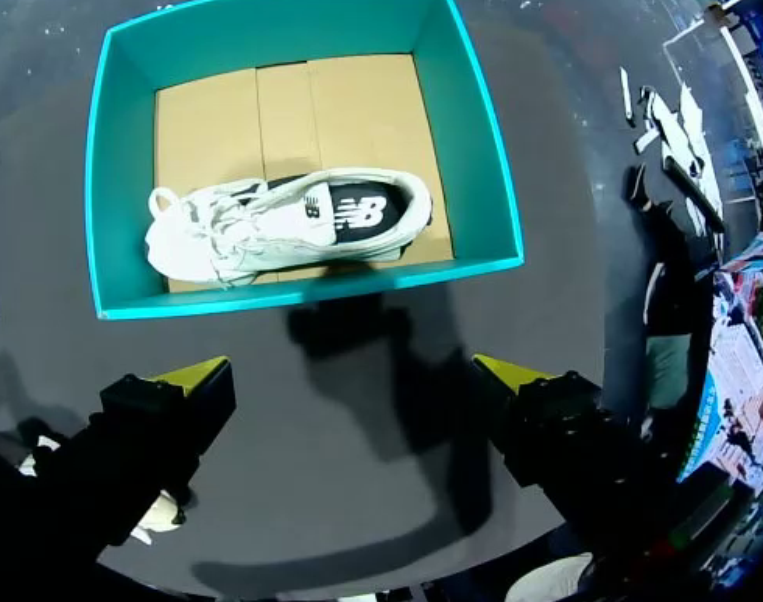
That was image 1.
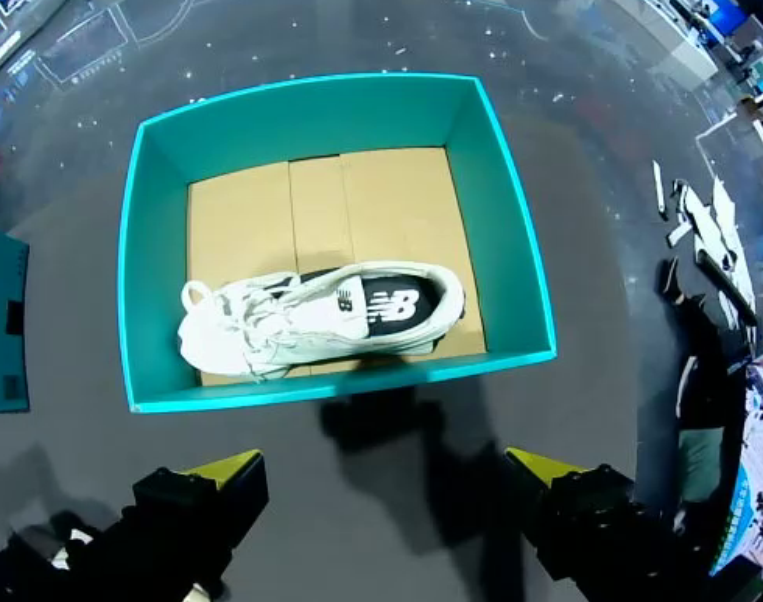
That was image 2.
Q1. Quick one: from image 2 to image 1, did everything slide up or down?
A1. up

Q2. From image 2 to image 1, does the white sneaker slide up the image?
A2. yes

